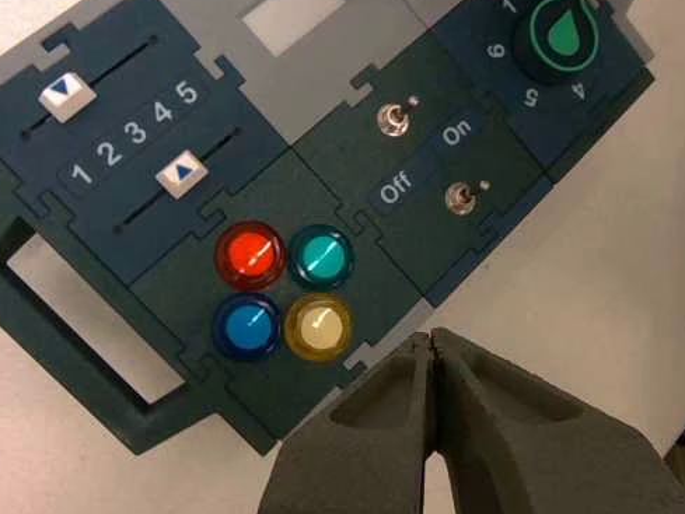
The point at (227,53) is 8.0 cm above the work surface.
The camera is 37.6 cm above the work surface.
